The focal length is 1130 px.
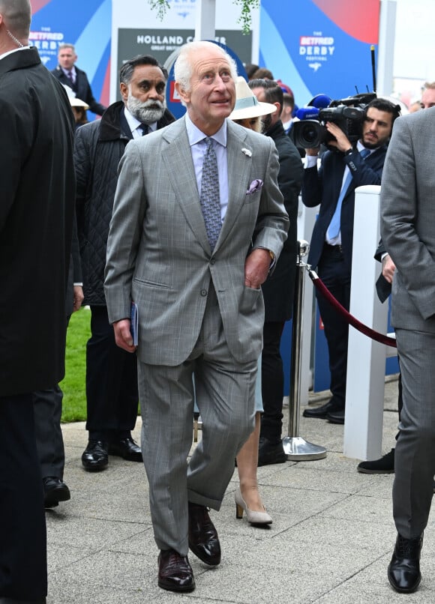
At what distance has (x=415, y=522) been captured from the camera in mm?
4516

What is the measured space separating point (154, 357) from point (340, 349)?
3805mm

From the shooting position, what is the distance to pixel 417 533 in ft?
14.8

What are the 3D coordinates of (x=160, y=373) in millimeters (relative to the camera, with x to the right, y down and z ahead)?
(-230, 287, 4520)

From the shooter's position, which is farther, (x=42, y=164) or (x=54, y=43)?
(x=54, y=43)

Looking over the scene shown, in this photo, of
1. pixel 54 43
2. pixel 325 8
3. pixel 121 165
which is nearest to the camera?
pixel 121 165

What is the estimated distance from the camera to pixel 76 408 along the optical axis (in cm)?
845

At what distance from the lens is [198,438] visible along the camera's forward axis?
743 cm

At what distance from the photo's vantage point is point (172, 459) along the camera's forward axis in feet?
14.9

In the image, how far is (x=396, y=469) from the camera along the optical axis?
4.55 metres

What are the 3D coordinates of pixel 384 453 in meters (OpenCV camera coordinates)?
(1.05, 0.95, 7.07)

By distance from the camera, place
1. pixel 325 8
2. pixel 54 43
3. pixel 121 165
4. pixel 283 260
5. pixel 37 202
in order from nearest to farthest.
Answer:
1. pixel 37 202
2. pixel 121 165
3. pixel 283 260
4. pixel 325 8
5. pixel 54 43

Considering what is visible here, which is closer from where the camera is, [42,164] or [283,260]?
[42,164]

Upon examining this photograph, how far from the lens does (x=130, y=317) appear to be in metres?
4.52

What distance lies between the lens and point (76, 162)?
6539mm

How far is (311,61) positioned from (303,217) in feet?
23.5

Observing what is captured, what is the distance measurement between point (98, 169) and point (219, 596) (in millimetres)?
2936

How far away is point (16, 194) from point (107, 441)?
3143 millimetres

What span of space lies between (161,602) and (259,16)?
11684 mm

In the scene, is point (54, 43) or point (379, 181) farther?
point (54, 43)

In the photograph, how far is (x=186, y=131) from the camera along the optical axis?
4547mm

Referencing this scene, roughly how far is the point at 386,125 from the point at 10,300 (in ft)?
14.3

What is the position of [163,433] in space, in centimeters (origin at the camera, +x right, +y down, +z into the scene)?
(-22, 53, 454)
